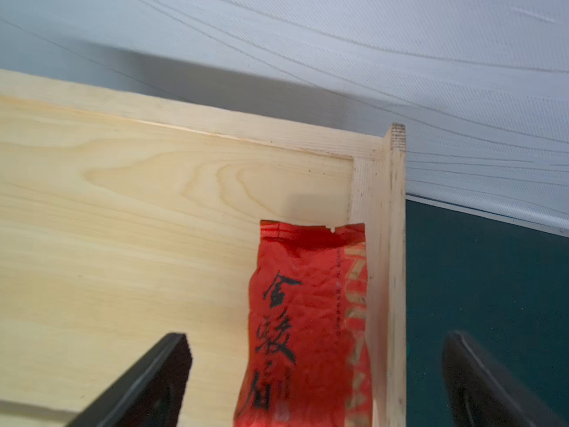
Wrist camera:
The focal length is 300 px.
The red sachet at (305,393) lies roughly 0.029 m from the fingertips.
